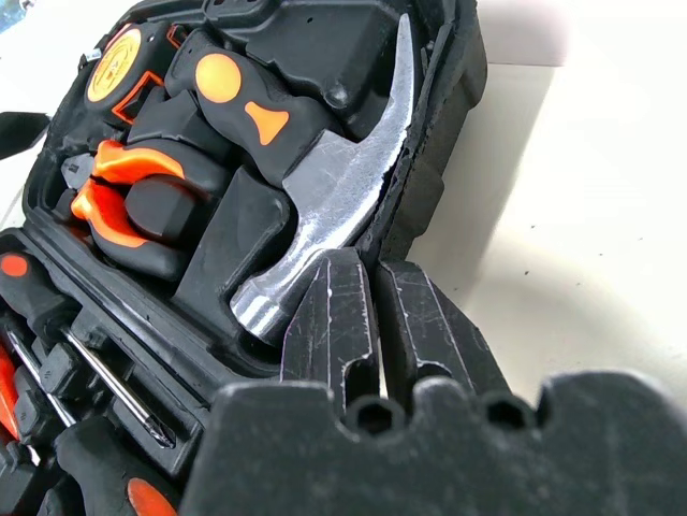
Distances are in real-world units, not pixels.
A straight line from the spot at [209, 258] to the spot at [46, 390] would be 9.1 centimetres long.
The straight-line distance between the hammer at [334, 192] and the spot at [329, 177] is 0.6 centimetres.
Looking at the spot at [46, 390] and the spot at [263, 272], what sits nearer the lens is the spot at [263, 272].
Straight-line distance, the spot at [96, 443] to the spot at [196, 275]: 6.6 centimetres.
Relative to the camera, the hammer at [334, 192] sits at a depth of 12.2 centimetres.
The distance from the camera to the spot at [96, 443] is 14.2 centimetres.
